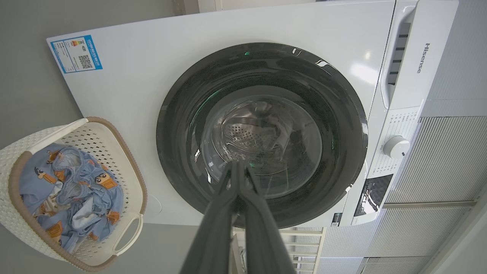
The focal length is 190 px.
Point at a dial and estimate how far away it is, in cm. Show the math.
Location: (396, 146)
Endpoints: (390, 157), (402, 137)
Span in pixels = sqrt((402 - 390)**2 + (157 - 137)**2) = 23 px
Physical span ~ 5.2 cm
Distance from the camera = focal length * physical span / span in pixels = 190 * 5.2 / 23 = 43.0 cm
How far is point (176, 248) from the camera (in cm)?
95.8
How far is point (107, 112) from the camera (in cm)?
43.3
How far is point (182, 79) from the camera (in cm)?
35.6
